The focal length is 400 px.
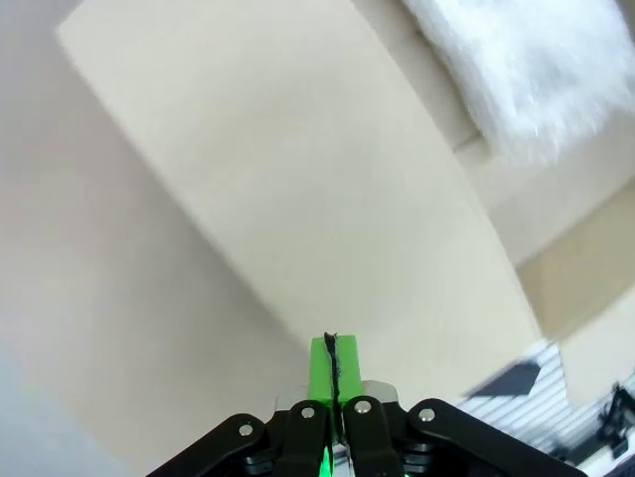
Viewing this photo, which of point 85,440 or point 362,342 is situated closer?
point 362,342

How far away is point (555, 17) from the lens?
0.672ft

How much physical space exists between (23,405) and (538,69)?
62.7 cm

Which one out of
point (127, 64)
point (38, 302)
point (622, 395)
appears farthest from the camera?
point (622, 395)

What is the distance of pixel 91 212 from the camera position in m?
0.31

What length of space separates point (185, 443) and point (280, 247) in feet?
1.06

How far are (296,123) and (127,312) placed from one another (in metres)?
0.26

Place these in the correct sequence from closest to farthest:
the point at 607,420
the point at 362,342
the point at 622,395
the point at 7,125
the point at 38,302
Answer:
the point at 362,342
the point at 7,125
the point at 38,302
the point at 622,395
the point at 607,420

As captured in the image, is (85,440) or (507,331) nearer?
(507,331)

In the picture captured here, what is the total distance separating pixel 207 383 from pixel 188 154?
0.26 metres

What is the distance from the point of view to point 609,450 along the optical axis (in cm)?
58.2

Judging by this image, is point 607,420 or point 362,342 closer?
point 362,342

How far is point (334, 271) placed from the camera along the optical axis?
0.709ft

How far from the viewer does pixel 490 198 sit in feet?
1.03

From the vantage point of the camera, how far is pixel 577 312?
251 millimetres

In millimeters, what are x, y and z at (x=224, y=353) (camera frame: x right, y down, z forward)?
(-86, 107, 359)

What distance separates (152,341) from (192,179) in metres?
0.23

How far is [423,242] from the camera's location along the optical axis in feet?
0.71

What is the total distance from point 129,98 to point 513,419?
723mm

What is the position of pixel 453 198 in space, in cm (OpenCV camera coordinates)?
(7.4, -2.2, 21.1)

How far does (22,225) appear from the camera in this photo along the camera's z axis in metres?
0.31

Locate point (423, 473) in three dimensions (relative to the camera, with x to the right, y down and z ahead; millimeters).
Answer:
(30, 65, 96)

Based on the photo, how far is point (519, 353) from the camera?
251 millimetres
